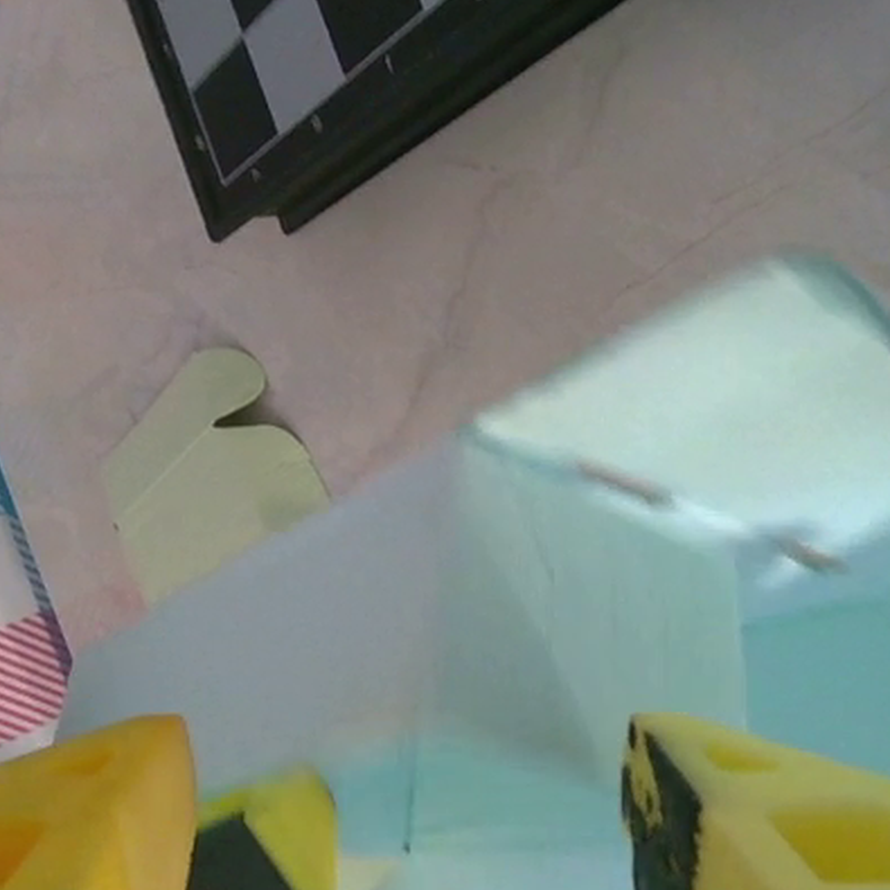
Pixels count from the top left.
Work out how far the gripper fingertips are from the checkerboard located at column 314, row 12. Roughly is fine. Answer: Approximately 27 cm.
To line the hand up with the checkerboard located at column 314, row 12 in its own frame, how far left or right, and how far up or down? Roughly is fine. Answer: Left: 3 cm / up: 7 cm.
